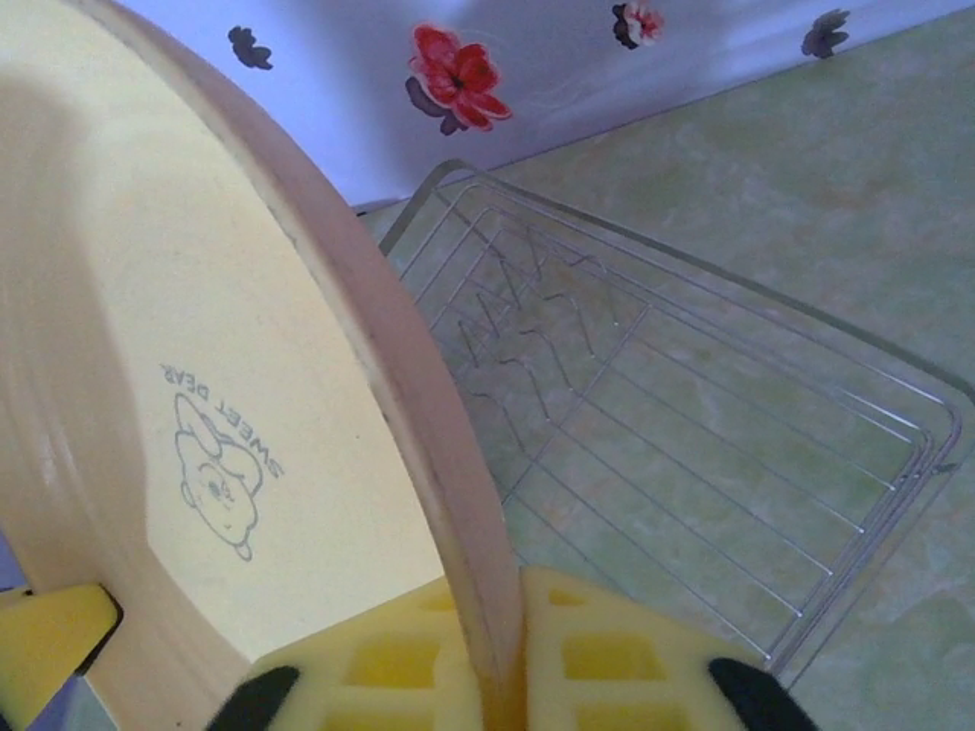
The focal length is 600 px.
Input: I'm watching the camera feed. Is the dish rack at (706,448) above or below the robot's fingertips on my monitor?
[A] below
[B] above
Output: B
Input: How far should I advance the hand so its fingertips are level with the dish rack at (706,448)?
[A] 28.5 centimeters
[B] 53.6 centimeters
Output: A
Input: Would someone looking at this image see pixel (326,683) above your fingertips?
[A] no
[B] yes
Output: A
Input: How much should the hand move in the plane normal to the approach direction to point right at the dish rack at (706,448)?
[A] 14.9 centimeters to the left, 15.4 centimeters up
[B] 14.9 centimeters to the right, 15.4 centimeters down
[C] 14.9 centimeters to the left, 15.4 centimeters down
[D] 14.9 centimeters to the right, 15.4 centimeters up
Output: B
